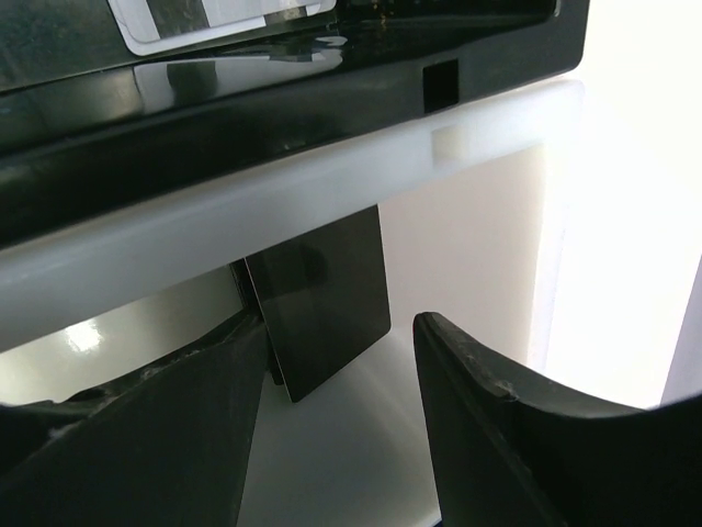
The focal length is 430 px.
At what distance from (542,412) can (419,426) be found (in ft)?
0.339

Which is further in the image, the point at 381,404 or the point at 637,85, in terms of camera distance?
the point at 637,85

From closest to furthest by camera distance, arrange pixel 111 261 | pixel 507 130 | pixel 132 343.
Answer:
pixel 111 261
pixel 507 130
pixel 132 343

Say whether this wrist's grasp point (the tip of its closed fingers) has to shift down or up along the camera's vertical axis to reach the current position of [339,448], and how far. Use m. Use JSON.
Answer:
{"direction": "down", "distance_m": 0.046}

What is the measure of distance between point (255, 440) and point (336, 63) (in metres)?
0.131

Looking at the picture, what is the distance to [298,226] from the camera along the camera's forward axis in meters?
0.068

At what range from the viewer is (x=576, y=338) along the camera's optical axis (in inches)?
12.12

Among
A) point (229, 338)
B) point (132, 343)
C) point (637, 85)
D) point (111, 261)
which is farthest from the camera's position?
point (637, 85)

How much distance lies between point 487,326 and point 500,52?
2.92 inches

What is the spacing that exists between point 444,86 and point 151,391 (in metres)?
0.070

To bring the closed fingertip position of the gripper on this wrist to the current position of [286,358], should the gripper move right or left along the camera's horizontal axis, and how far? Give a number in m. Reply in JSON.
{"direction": "left", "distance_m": 0.020}

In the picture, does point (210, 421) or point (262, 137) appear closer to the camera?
point (262, 137)

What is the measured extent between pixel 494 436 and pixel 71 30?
124mm

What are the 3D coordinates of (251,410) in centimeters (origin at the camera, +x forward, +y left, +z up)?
(12.3, 2.8, -4.3)

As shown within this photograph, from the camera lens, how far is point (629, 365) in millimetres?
384

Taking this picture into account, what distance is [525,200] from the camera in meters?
0.094

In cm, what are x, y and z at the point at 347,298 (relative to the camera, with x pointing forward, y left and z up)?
(16.4, 0.0, -1.4)

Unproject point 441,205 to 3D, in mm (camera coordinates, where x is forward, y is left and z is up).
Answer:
(118, -26, 15)

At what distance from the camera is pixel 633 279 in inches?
12.37

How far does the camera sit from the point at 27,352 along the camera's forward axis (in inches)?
4.96

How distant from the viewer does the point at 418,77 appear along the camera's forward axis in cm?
6.9

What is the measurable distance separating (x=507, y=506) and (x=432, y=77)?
7.1cm

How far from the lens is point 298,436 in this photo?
153 mm

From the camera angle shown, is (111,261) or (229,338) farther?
(229,338)

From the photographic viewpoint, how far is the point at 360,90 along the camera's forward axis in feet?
0.214

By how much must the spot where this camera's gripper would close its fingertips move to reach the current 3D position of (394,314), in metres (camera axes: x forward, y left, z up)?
(0.030, -0.022, -0.004)

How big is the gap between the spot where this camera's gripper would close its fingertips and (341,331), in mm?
22
